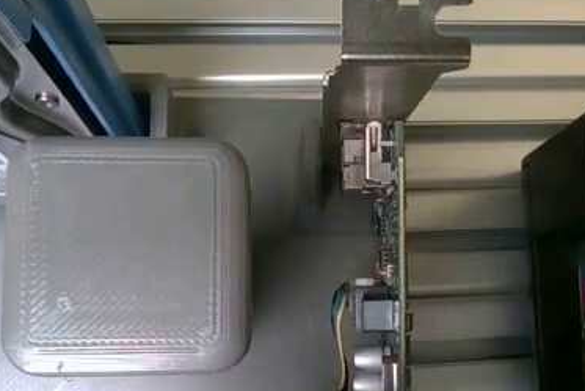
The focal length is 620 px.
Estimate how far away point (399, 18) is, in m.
0.089
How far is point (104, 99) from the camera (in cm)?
14.1
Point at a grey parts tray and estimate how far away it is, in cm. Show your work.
Position in the image: (127, 261)
Edge pixels: (7, 256), (248, 256)
Apparent size = 248 − 7 = 241 px
Real size ≈ 2.7 cm
Depth = focal length × real size / apparent size = 620 × 2.7 / 241 = 6.9 cm
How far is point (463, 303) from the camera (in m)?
0.223
